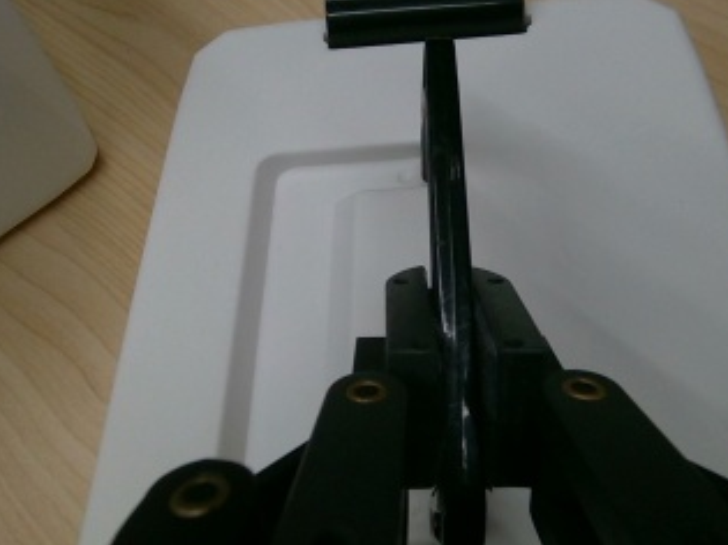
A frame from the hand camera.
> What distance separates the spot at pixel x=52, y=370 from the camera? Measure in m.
about 0.204 m
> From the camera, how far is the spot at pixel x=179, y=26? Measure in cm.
about 25.0 cm
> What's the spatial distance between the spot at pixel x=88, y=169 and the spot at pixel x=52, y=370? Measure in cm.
about 8.7 cm
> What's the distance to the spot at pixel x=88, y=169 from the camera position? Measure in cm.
about 22.9 cm
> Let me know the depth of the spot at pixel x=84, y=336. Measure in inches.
about 8.1 in
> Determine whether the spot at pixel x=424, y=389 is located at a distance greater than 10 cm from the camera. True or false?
false
